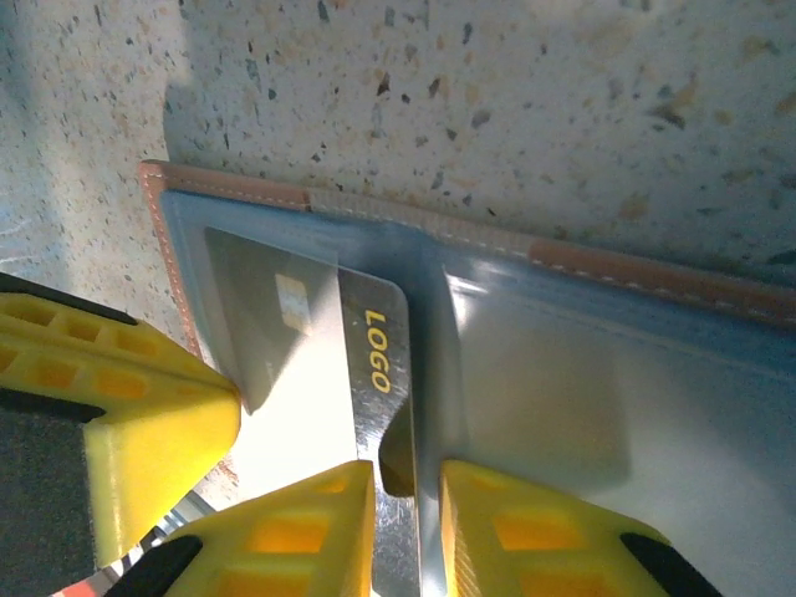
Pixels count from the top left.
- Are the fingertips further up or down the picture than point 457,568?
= Up
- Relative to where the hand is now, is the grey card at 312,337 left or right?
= left
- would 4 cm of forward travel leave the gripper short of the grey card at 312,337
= Nope
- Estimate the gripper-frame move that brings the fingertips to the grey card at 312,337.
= Left 1.9 cm, then up 2.3 cm, then forward 1.7 cm
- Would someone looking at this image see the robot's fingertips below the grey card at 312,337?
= Yep
